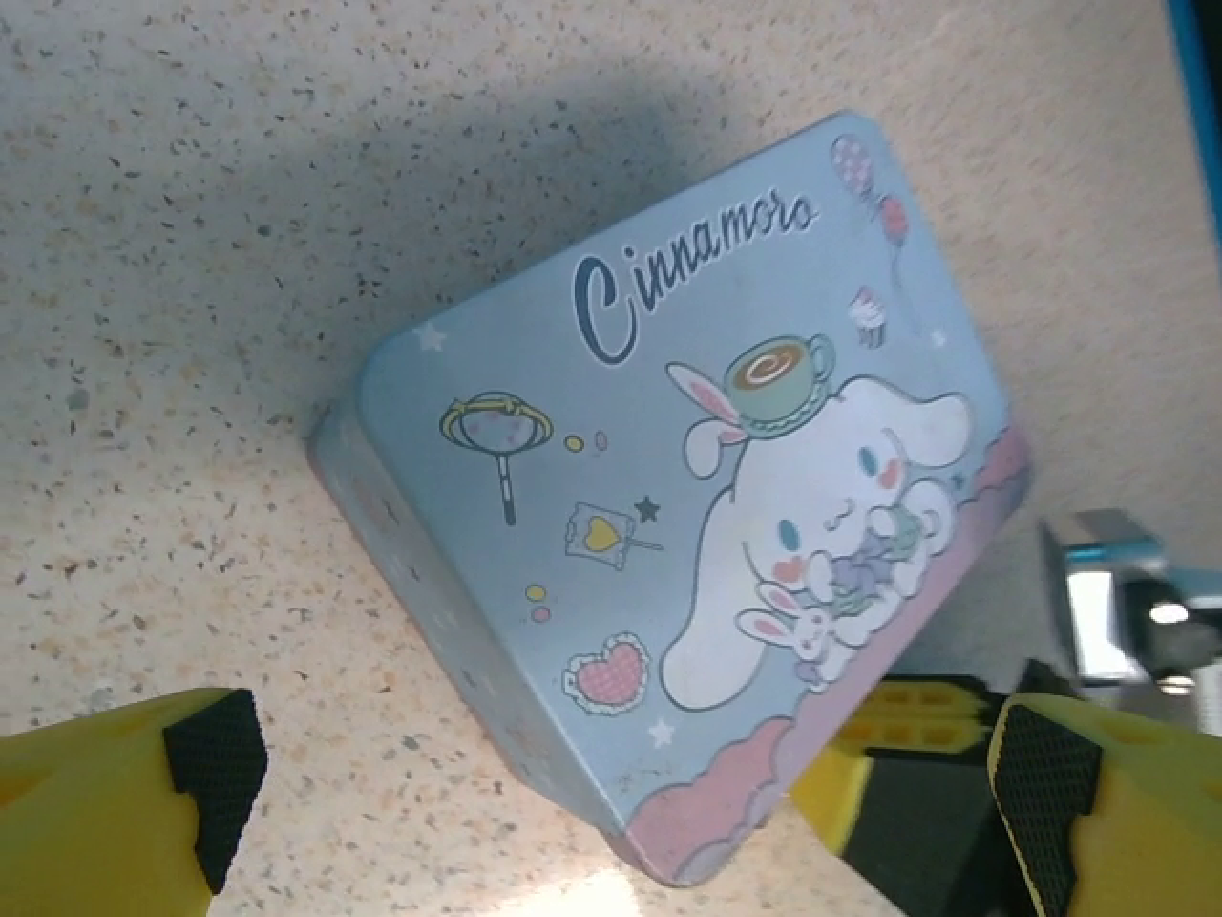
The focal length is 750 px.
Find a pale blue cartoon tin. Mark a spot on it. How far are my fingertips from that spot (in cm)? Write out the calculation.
Where the fingertips would meet: at (621, 730), depth ≈ 9.3 cm
Pale blue cartoon tin: at (669, 486), depth ≈ 16.1 cm
Forward = object depth - fingertip depth = 16.1 - 9.3 = 6.8 cm
Right of the fingertips ≈ 1.1 cm
Down from the fingertips ≈ -2.8 cm
Total distance = √(forward² + right² + down²) = √(6.8² + 1.1² + (-2.8)²) = 7.4 cm
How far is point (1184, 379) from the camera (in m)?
0.454
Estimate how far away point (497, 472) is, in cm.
14.2
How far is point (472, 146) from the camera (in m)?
0.234
